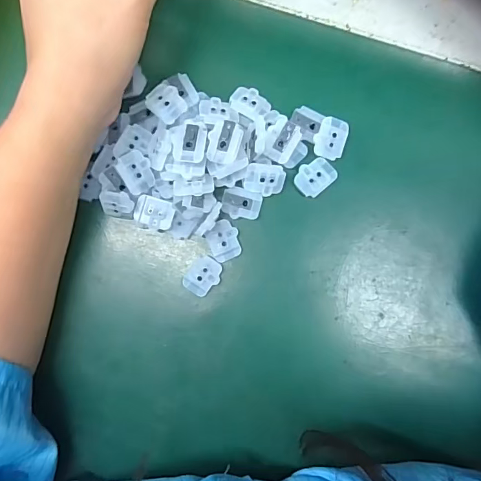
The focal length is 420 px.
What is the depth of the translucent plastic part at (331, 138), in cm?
22.3
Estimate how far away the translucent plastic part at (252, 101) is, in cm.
22.7
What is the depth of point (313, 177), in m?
0.223
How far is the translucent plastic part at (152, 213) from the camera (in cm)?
22.6
